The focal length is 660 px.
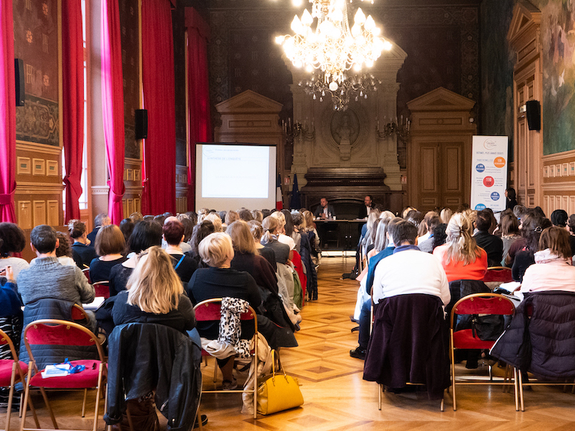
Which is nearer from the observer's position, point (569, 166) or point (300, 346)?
point (300, 346)

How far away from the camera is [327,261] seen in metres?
13.8

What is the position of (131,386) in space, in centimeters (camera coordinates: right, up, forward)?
(-78, -85, 330)

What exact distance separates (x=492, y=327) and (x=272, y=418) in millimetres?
1554

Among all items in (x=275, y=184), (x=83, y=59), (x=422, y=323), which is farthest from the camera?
(x=275, y=184)

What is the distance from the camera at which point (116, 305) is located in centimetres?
344

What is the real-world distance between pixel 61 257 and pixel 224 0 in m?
14.0

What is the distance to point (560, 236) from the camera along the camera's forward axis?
4099 millimetres

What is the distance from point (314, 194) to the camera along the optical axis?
16743 mm

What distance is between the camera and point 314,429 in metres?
3.88

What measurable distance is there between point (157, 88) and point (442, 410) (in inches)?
374

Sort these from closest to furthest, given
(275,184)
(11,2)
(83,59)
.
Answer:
(11,2)
(83,59)
(275,184)

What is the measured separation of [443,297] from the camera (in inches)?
166

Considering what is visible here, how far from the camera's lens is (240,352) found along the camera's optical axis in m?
4.15

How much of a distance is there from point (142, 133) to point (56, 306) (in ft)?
27.0

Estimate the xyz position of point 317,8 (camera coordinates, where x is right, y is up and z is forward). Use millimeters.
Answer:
(355, 2485, 7945)

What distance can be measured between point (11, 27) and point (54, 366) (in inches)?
189

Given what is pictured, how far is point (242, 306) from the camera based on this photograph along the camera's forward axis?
4.07m

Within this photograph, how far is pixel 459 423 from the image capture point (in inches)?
155

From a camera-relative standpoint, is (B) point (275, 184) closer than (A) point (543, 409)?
No

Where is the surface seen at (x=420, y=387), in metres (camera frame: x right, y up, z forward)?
(0.94, -1.22, 4.67)

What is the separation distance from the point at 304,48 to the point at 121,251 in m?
5.26
